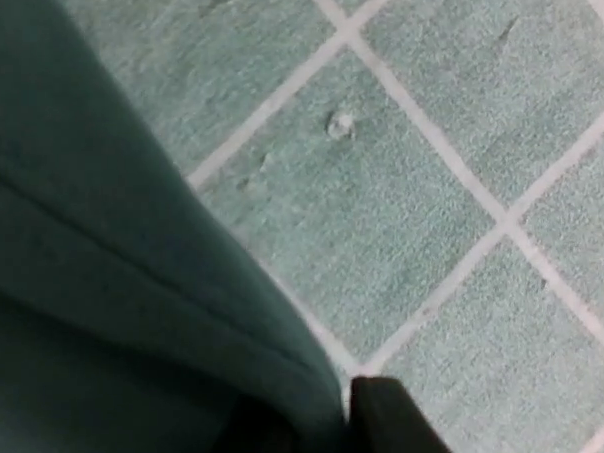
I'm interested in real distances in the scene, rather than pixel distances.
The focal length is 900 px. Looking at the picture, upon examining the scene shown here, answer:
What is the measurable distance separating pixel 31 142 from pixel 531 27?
8.9cm

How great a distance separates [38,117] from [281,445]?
58 millimetres

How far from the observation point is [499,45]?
159 millimetres

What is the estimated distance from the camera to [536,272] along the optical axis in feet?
0.552

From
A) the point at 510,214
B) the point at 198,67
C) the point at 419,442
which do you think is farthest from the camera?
the point at 510,214

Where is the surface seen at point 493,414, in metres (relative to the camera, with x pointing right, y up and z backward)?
(0.036, -0.035, -0.169)

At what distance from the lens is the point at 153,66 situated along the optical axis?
0.141m

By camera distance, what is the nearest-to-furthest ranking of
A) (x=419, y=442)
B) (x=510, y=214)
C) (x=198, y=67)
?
(x=419, y=442), (x=198, y=67), (x=510, y=214)

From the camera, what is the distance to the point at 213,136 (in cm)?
14.6

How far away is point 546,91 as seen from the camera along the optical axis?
0.164 m

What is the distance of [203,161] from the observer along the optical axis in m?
0.146

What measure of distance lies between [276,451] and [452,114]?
0.083m

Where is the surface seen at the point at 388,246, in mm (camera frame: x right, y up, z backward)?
(15, -3, -158)

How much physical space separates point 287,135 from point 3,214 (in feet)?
0.161

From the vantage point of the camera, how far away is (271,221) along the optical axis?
0.495 ft

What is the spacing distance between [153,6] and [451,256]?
0.067m

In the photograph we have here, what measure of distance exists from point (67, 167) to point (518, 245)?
3.30 inches

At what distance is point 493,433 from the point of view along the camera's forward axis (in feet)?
0.558

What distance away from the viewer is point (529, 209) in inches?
6.53

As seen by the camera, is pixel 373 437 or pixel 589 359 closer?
pixel 373 437

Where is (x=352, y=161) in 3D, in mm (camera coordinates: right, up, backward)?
(9, 11, -154)

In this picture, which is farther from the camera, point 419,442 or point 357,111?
point 357,111

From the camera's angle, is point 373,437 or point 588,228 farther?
point 588,228
